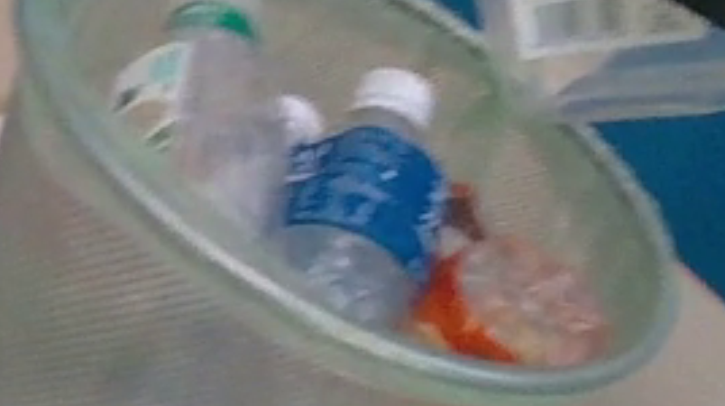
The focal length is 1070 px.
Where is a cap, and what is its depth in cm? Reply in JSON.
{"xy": [404, 93], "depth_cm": 42.1}
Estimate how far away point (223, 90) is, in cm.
37.1
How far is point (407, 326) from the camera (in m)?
0.368
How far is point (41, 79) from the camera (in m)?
0.320
